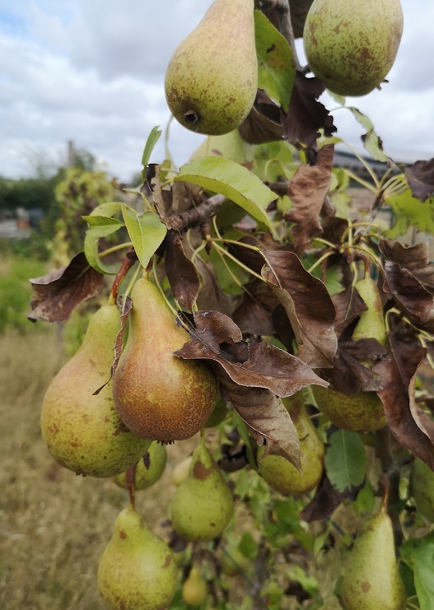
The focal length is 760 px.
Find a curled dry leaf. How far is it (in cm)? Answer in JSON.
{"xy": [63, 290], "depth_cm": 48.1}
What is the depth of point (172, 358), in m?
0.394
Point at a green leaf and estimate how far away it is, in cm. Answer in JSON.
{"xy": [273, 61], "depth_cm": 49.3}
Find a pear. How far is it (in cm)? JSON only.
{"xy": [87, 413], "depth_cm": 42.0}
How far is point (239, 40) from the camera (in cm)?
43.7
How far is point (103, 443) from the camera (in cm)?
42.1
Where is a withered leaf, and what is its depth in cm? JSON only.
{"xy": [303, 306], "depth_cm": 44.1}
